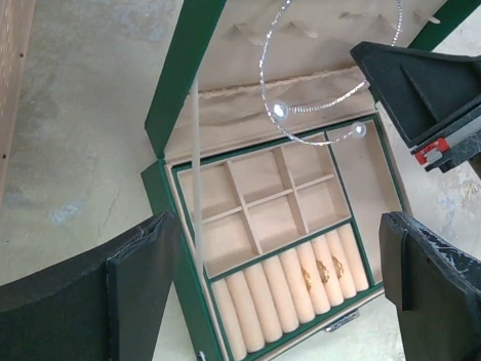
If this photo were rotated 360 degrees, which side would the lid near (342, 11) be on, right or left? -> Right.
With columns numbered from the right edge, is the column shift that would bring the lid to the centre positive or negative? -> Positive.
